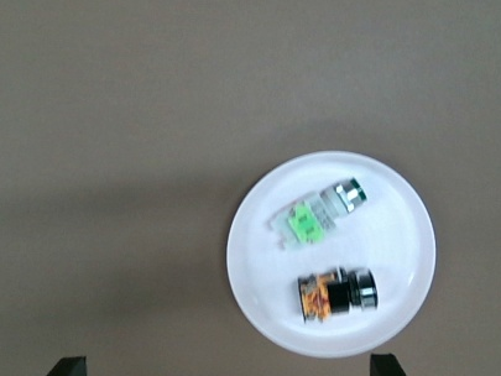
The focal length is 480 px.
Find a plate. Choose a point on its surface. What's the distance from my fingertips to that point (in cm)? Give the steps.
Where the fingertips would meet: at (228, 364), depth ≈ 16.4 cm
Plate: at (387, 238), depth ≈ 43.7 cm
Ahead = object depth - fingertip depth = 43.7 - 16.4 = 27.3 cm
Right of the fingertips ≈ 12.7 cm
Down from the fingertips ≈ -1.6 cm
Total distance = √(ahead² + right² + down²) = √(27.3² + 12.7² + (-1.6)²) = 30.2 cm
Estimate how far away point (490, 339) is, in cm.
45.0
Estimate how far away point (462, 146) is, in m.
0.430
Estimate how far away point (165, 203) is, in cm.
43.5
